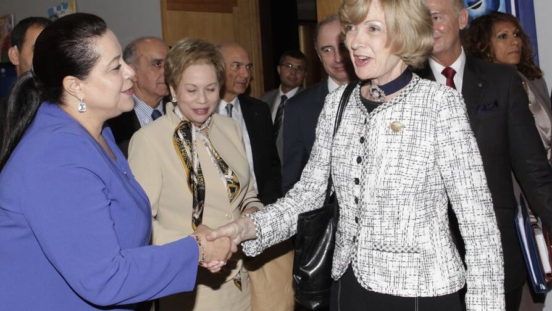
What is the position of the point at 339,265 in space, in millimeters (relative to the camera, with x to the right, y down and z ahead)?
(202, 351, 2018)

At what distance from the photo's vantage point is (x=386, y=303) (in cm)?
189

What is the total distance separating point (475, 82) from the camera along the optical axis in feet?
8.81

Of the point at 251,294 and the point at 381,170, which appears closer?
the point at 381,170

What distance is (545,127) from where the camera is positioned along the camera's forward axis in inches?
121

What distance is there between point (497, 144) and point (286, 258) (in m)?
1.08

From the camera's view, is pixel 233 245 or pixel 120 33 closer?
pixel 233 245

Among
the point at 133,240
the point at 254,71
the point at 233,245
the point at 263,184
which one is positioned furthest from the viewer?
the point at 254,71

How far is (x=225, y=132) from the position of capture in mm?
2930

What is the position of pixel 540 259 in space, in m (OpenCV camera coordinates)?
(1.17, 0.46, 2.82)

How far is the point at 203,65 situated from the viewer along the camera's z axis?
9.23 feet

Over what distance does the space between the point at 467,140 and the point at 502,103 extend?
90cm

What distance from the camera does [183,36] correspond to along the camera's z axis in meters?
5.90

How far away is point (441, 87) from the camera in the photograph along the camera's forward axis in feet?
6.18

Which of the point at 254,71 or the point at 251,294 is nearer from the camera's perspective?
the point at 251,294

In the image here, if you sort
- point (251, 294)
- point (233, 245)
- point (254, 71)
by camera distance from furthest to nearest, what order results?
point (254, 71)
point (251, 294)
point (233, 245)

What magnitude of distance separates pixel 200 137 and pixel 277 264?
2.23 ft

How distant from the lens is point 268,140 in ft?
12.8

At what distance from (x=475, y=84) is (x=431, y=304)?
1.17 m

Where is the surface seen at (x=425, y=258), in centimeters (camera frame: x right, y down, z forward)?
(43, 30, 184)

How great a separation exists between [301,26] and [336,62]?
8317 mm

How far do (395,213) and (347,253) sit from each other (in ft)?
0.77

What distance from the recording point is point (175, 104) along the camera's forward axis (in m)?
2.82
